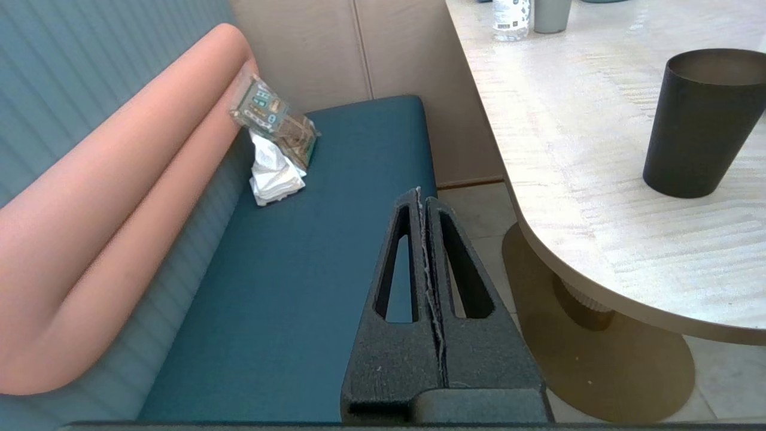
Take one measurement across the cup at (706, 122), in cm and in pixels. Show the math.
True span ≈ 13.0 cm
Edge pixels: (691, 197), (723, 48)
Span in the image = √((723 - 691)² + (197 - 48)²) = 152 px
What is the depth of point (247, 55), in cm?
118.3
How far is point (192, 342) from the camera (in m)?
0.739
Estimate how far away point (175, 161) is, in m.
0.784
